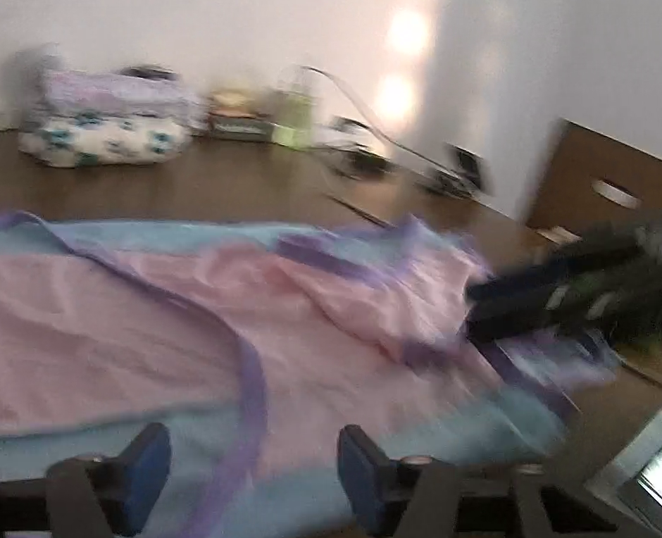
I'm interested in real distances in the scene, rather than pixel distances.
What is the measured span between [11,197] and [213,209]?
18.3cm

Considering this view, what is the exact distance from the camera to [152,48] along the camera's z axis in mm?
760

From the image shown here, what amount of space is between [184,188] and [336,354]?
30.2 centimetres

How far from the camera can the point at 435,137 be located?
119.6 centimetres

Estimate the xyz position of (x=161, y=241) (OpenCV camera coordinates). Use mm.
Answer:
(-119, -21, 355)

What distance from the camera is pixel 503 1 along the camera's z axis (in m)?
1.137

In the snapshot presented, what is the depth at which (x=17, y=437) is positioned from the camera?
0.545 ft

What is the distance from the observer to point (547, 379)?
0.303 metres

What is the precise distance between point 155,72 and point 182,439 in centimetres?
68.5

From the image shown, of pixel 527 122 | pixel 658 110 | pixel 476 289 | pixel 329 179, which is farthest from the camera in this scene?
pixel 527 122

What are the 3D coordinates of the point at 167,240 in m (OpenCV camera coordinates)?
(-0.115, -0.021, 0.358)

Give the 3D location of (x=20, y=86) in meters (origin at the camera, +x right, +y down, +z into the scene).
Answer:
(-0.458, -0.291, 0.660)

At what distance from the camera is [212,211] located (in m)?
0.455

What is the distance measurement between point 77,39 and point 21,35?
0.293 ft

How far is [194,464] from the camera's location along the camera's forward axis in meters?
0.183

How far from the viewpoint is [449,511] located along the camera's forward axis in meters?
0.079

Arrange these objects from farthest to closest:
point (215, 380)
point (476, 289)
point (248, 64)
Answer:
1. point (248, 64)
2. point (476, 289)
3. point (215, 380)

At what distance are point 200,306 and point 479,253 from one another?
0.315 metres

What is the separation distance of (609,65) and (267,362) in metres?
1.453

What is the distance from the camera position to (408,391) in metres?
0.262

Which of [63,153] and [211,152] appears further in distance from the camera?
[211,152]

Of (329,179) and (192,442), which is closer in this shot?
(192,442)

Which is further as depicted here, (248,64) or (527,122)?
(527,122)
